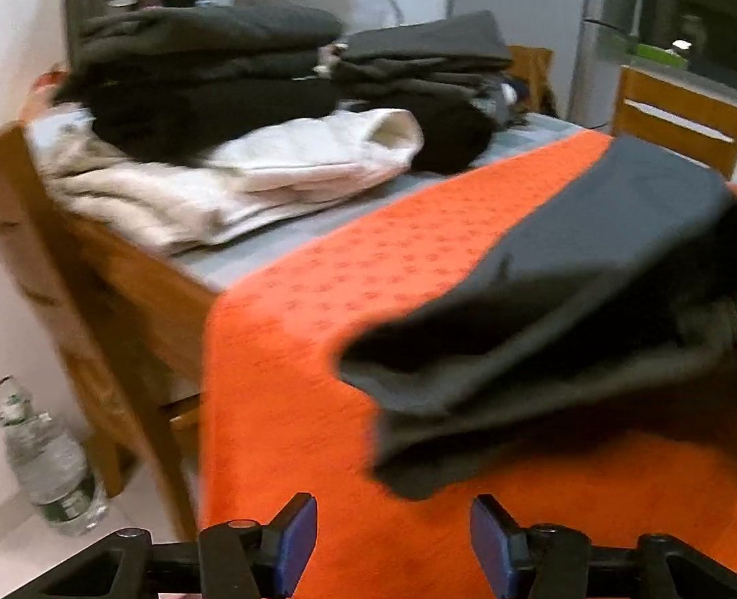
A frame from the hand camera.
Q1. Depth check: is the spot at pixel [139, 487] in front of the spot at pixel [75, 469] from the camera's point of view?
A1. no

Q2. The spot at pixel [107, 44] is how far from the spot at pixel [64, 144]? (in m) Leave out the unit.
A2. 0.135

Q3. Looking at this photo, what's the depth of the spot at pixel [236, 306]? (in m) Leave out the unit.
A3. 0.327

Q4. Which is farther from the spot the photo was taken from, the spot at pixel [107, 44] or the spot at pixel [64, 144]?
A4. spot at pixel [64, 144]

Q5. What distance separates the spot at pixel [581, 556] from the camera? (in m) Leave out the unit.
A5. 0.080

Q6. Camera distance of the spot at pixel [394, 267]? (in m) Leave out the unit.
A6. 0.366

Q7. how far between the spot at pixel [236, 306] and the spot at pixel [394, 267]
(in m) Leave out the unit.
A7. 0.115

